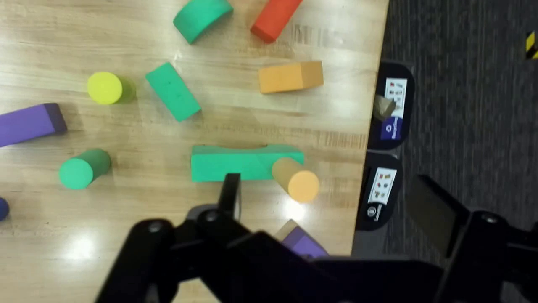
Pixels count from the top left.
### To have a horizontal scan of the image reach the green arch only after the green cylinder seen at (76, 173), should it begin at the right or left edge?
left

### To touch the small green block seen at (173, 91) and then the orange wedge, should the gripper travel to the right or left?
right

### If this photo were flipped left-to-right, on which side would the yellow cylinder seen at (104, 88) appear, right or left?
right

### If the photo is rotated 180 degrees, on which side of the green cylinder seen at (76, 173) does the green half-round appear, right or left?
left

### If the yellow cylinder seen at (104, 88) is towed to the right on screen, is it being pulled toward the red block seen at (275, 18)?
yes

### If a scanner swept across the photo starting from its right edge, which would it reach first, the orange cylinder seen at (303, 186) or the green half-round?
the orange cylinder

